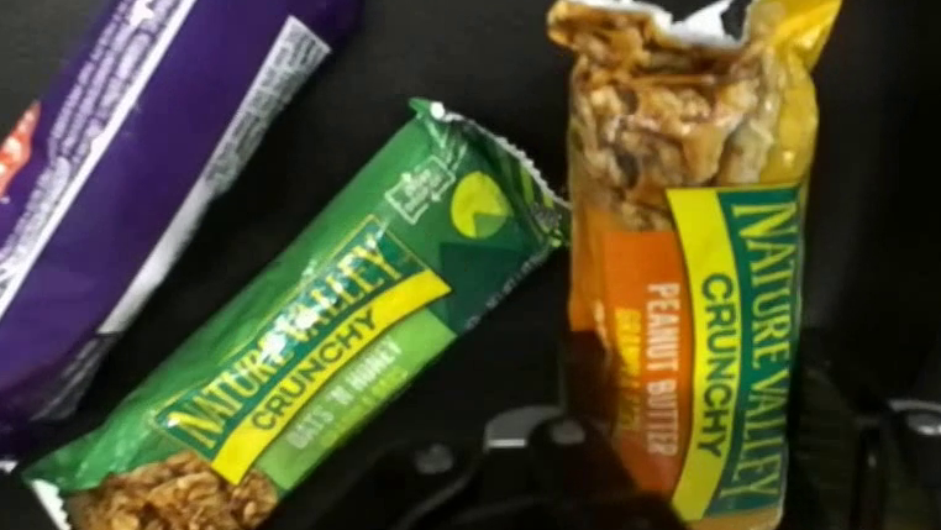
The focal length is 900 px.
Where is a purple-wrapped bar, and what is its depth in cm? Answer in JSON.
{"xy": [230, 12], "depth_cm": 16.0}
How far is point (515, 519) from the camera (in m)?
0.119
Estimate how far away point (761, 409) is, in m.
0.153
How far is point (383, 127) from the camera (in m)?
0.204
